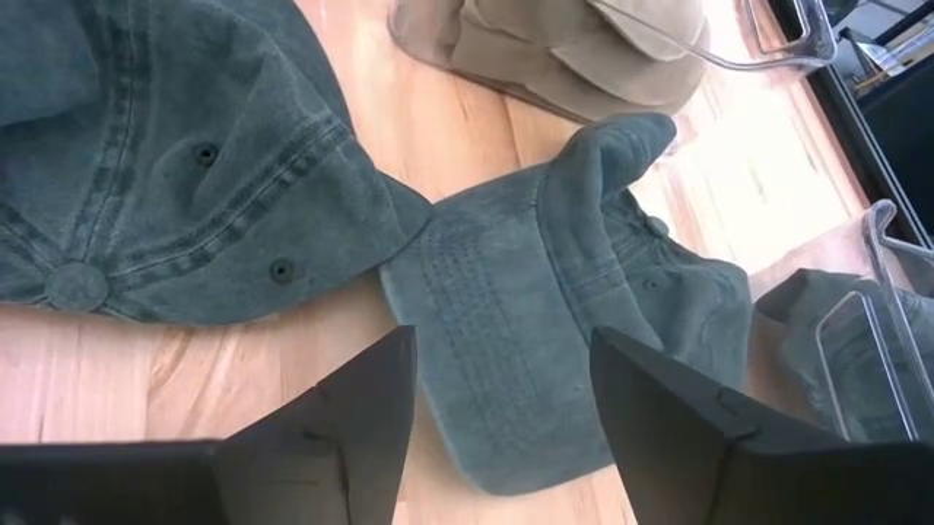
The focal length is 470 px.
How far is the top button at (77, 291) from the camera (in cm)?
16.6
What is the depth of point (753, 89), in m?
0.45
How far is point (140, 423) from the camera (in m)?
0.17
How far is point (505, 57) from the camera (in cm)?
28.1
